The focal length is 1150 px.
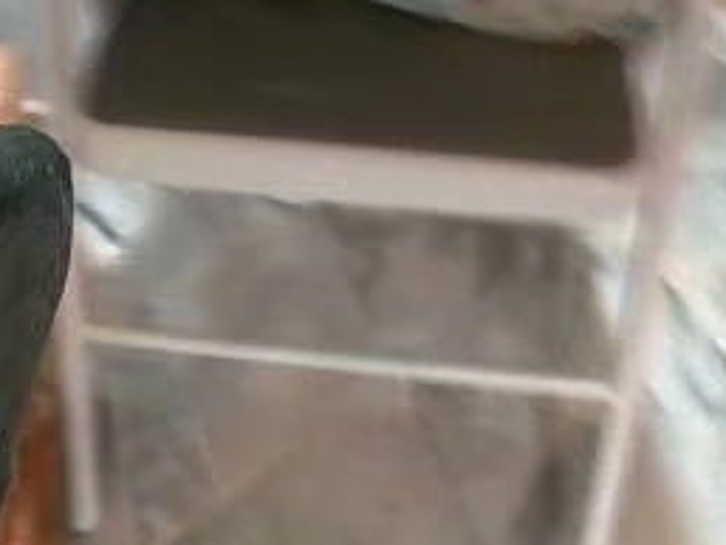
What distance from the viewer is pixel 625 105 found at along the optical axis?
74.5 centimetres

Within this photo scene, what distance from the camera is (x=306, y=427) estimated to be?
1.034 meters

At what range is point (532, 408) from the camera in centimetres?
105.9

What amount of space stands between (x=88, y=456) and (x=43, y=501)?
48 mm

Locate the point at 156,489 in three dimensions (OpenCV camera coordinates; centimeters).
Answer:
(-17.1, 17.7, 98.7)

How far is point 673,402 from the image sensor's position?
1074 millimetres

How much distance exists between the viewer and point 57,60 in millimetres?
731

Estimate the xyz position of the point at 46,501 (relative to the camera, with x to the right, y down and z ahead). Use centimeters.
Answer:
(-24.4, 17.3, 91.7)

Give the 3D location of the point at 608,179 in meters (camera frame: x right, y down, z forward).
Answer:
(0.151, -0.059, 0.711)

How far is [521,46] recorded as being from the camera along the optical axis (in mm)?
778

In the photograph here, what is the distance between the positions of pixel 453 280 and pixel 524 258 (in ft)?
0.268

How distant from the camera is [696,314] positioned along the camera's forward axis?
1149 millimetres

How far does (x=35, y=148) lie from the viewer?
0.315 ft

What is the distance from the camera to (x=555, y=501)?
3.276 feet
